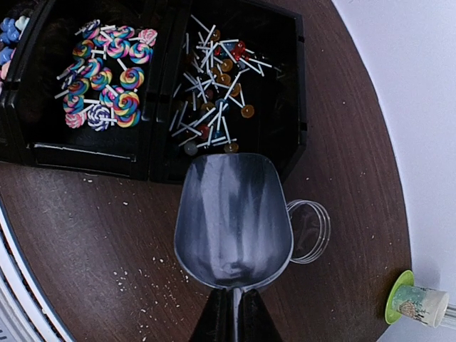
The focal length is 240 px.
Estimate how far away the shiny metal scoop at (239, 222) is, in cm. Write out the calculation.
True span ≈ 5.6 cm
Endpoints: (177, 222), (289, 222)
Span in pixels = 289 − 177 = 112 px
Distance from the camera = focal length × true span / span in pixels = 240 × 5.6 / 112 = 12.0 cm
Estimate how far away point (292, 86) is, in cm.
20.9
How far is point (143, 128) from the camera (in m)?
0.166
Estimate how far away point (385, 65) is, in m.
0.437
